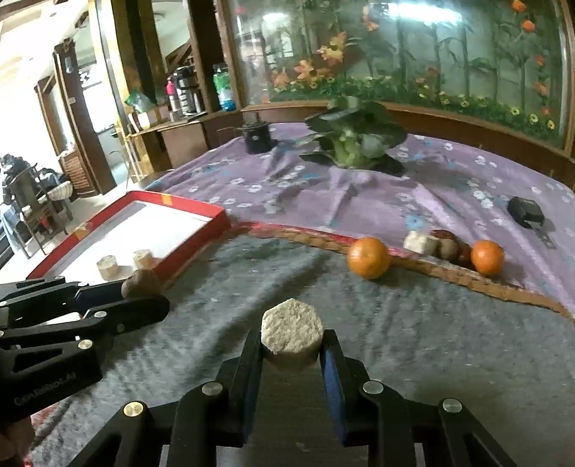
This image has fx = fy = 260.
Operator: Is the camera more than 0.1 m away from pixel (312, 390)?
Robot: Yes
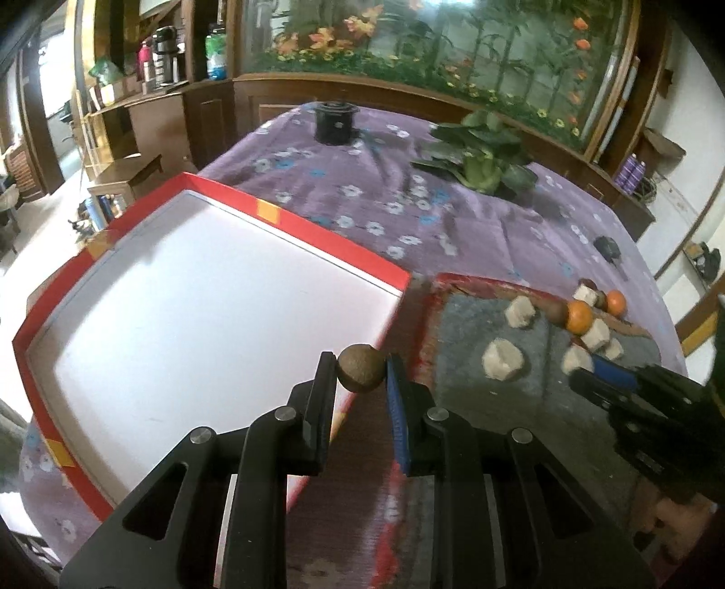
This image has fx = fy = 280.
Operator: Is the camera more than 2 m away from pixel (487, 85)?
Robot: No
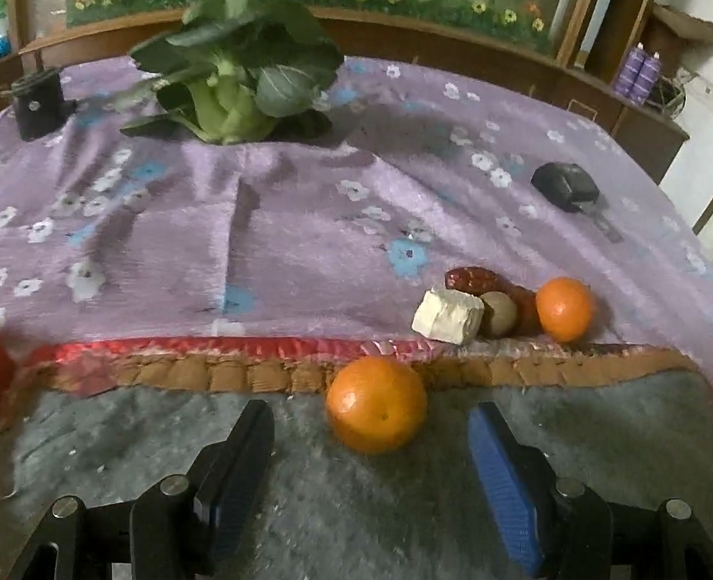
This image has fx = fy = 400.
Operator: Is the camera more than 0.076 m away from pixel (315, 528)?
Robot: Yes
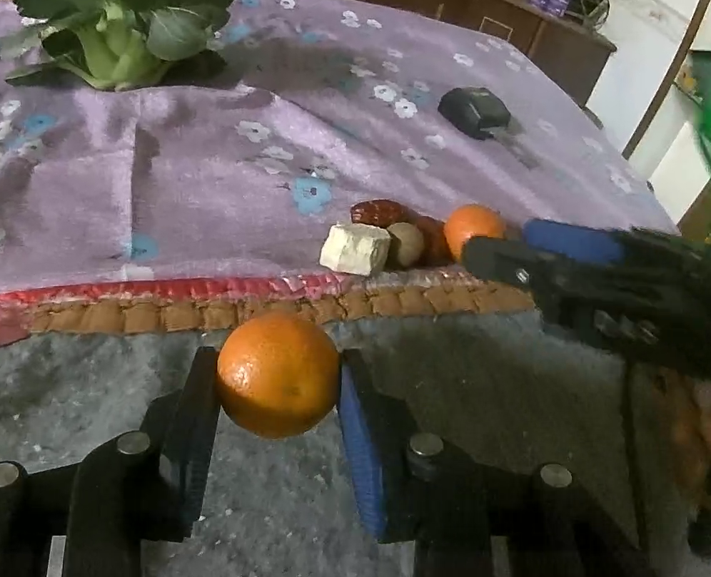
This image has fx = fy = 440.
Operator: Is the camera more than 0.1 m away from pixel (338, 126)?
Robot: Yes
